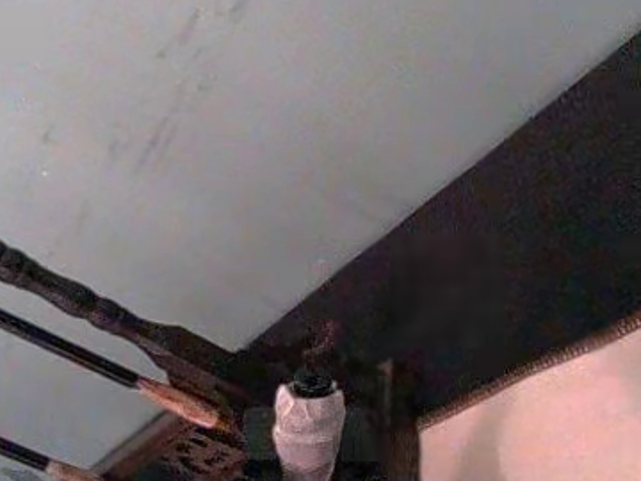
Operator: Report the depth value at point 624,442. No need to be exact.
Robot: About 0.25 metres from the camera.
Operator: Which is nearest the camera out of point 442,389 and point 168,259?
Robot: That would be point 442,389.
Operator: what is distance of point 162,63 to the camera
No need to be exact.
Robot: Somewhere near 0.39 metres.
